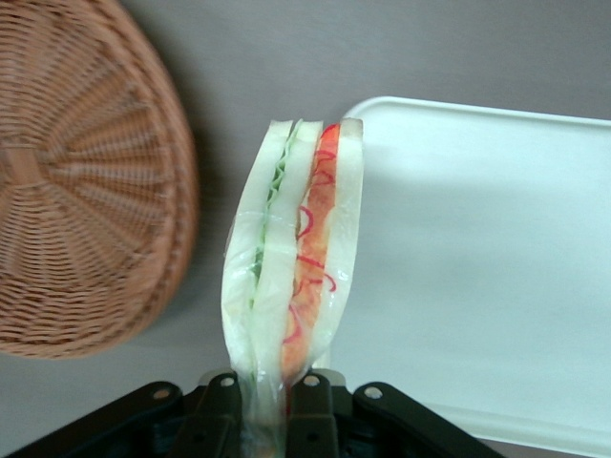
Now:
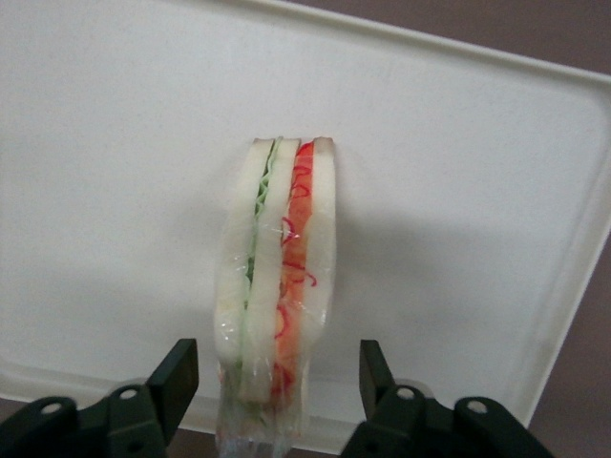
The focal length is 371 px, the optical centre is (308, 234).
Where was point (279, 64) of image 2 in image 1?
[586, 163]
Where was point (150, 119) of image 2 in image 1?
[472, 210]
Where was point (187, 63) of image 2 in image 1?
[508, 167]
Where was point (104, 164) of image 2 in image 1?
[431, 245]
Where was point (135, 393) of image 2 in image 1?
on the gripper
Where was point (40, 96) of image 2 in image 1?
[388, 200]
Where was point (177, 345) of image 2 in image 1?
on the gripper
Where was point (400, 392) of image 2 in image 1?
on the gripper
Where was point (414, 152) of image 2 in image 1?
out of view
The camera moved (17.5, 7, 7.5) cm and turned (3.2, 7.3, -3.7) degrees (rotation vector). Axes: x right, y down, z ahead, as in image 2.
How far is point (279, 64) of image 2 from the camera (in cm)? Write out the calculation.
Match in image 1: (586, 163)
Lens distortion: small
With the camera's turn undone = (586, 163) rotated by (-3.2, -7.3, 3.7) degrees = (520, 204)
Parallax in x = 520 - 279 = 241 px
Pixels from centre = 520 - 308 = 212 px
Depth = (focal length × move right - pixels from centre × move ahead) / parallax = (371 × 17.5 - 212 × 7.5) / 241 = (6492.5 - 1590) / 241 = 4902.5 / 241 = 20.3 cm
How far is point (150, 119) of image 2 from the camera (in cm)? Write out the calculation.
Match in image 1: (472, 210)
Lens distortion: small
With the camera's turn undone = (472, 210) rotated by (-3.2, -7.3, 3.7) degrees = (419, 240)
Parallax in x = 419 - 150 = 269 px
Pixels from centre = 419 - 308 = 111 px
Depth = (focal length × move right - pixels from centre × move ahead) / parallax = (371 × 17.5 - 111 × 7.5) / 269 = (6492.5 - 832.5) / 269 = 5660 / 269 = 21.0 cm
